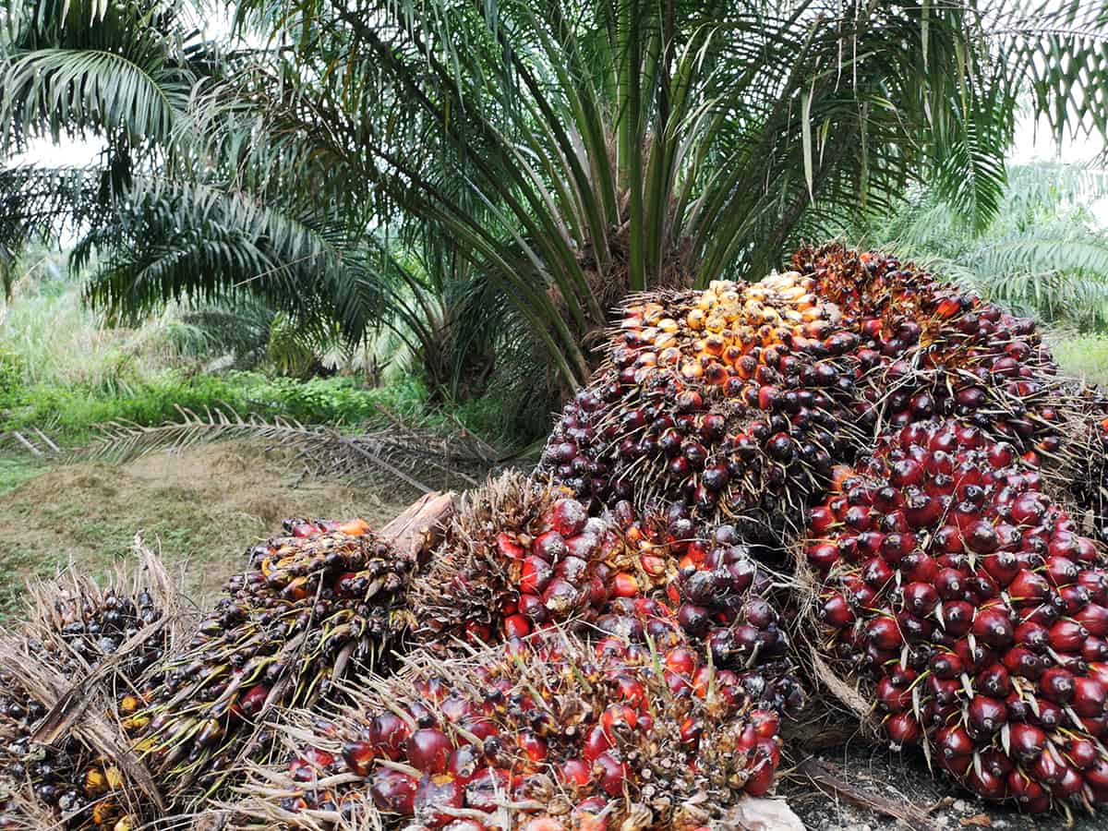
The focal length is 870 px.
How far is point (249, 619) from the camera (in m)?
1.072
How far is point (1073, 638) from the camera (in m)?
0.912
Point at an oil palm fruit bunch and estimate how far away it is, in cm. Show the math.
Pixel: (602, 583)
Edges: (436, 553), (785, 622)
Apparent size = √((785 − 436)² + (622 − 553)²) = 356 px
Actual size ≈ 41.6 cm
Distance = focal length × actual size / apparent size = 870 × 41.6 / 356 = 101.7 cm
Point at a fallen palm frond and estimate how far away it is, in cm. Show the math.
Pixel: (316, 447)
Edges: (103, 430), (509, 460)
Apparent size = √((509 − 103)² + (460 − 430)²) = 407 px
Actual size ≈ 173.5 cm
Distance = focal length × actual size / apparent size = 870 × 173.5 / 407 = 370.9 cm
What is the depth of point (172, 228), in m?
5.419
